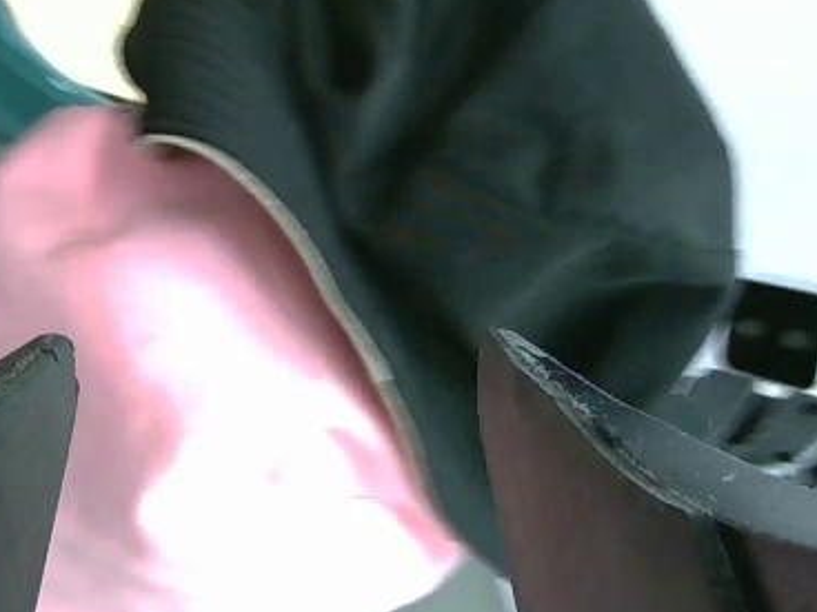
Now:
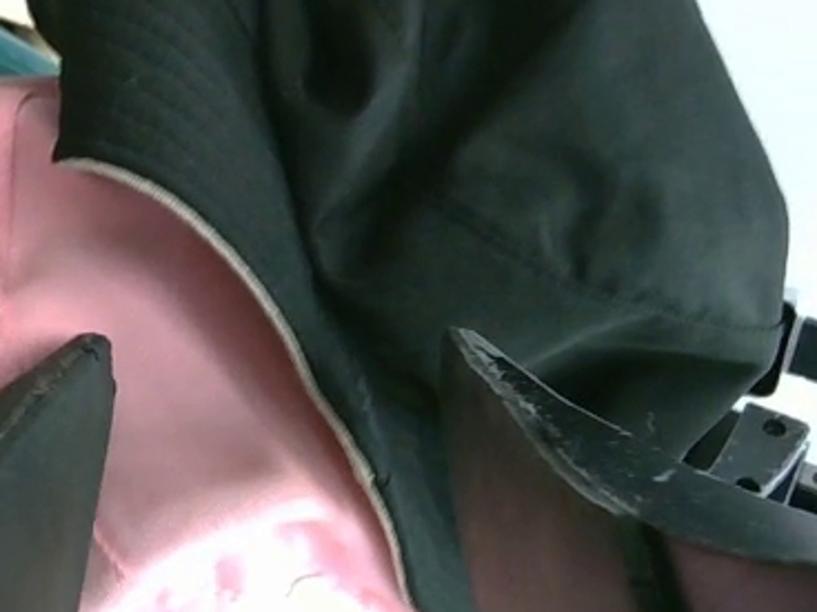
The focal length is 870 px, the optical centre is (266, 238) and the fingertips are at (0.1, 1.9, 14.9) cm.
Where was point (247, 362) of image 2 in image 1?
[286, 292]
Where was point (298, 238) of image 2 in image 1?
[324, 191]
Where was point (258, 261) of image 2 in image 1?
[290, 211]
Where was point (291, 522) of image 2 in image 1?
[326, 425]
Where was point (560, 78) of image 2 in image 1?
[528, 58]
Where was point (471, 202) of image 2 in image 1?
[461, 157]
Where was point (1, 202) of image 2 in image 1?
[94, 185]
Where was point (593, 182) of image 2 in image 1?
[559, 136]
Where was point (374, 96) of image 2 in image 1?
[377, 79]
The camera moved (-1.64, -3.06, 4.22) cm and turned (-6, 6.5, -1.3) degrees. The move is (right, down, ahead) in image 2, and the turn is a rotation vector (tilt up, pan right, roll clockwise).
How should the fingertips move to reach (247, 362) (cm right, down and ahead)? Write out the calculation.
In image 1: (286, 292)
Lens distortion: small
With the camera's turn undone = (286, 292) rotated by (6, -6.5, 1.3) degrees = (187, 200)
Disparity in y = 200 - 362 = -162 px
Pixels from centre = 200 - 238 = -38 px
Depth = (focal length × move down - pixels from centre × move ahead) / disparity = (870 × (-3.06) - (-38) × 4.22) / (-162) = (-2662.2 - (-160.36)) / (-162) = -2501.84 / (-162) = 15.4 cm
Right of the camera = (x - centre x) × depth / focal length = (247 - 266) × 15.4 / 870 = -0.3 cm
Down from the camera = (y - centre y) × depth / focal length = (362 - 238) × 15.4 / 870 = 2.2 cm
From the fingertips = (right, down, depth) - fingertips = (-0.3, 2.2, 15.4) - (0.1, 1.9, 14.9) = (-0.4, 0.3, 0.5) cm
Is that point where the fingertips would close? yes
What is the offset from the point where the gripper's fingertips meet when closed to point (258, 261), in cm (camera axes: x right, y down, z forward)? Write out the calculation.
In image 1: (290, 211)
Lens distortion: small
With the camera's turn undone = (290, 211) rotated by (6, -6.5, 1.3) degrees = (192, 118)
Disparity in y = 118 - 261 = -143 px
Pixels from centre = 118 - 238 = -120 px
Depth = (focal length × move down - pixels from centre × move ahead) / disparity = (870 × (-3.06) - (-120) × 4.22) / (-143) = (-2662.2 - (-506.4)) / (-143) = -2155.8 / (-143) = 15.1 cm
Right of the camera = (x - centre x) × depth / focal length = (258 - 266) × 15.1 / 870 = -0.1 cm
Down from the camera = (y - centre y) × depth / focal length = (261 - 238) × 15.1 / 870 = 0.4 cm
From the fingertips = (right, down, depth) - fingertips = (-0.1, 0.4, 15.1) - (0.1, 1.9, 14.9) = (-0.2, -1.5, 0.2) cm
Is that point where the fingertips would close? maybe
